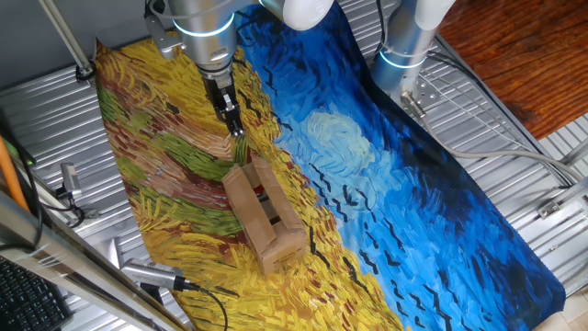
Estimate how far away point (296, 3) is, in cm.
60.8
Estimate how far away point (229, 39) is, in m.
0.720
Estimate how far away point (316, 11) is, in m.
0.641
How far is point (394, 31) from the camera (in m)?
1.006
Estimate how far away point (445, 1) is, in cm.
90.3
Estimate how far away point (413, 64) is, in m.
1.074
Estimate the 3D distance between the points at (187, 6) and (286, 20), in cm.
14.7
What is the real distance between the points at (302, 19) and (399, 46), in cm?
46.5
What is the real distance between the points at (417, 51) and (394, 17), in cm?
10.5
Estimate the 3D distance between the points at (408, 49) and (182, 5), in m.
0.593
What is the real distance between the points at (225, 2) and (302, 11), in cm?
12.5
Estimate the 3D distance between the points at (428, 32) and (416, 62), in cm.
9.8
